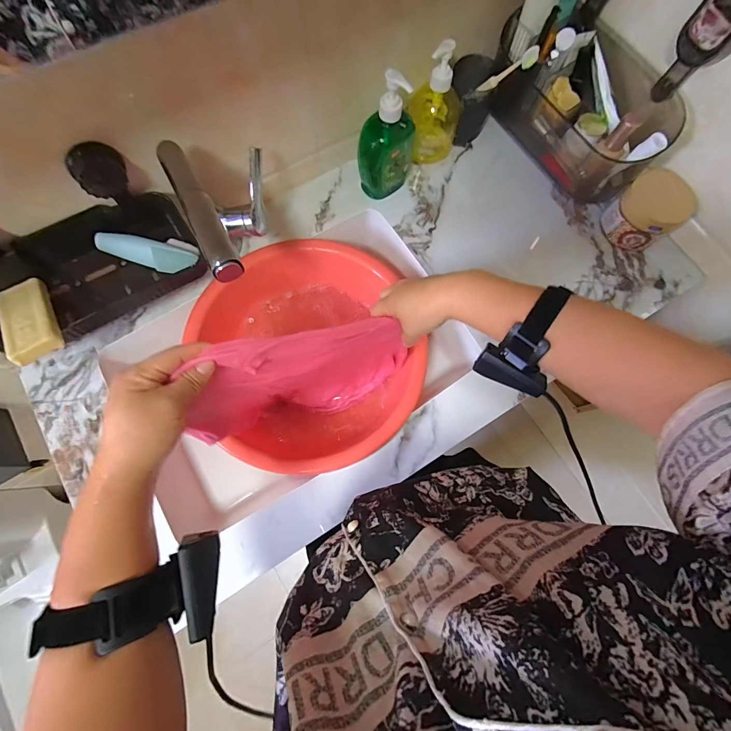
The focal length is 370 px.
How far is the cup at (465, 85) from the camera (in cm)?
62.6
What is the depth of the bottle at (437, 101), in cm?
58.5
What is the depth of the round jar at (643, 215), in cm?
60.0
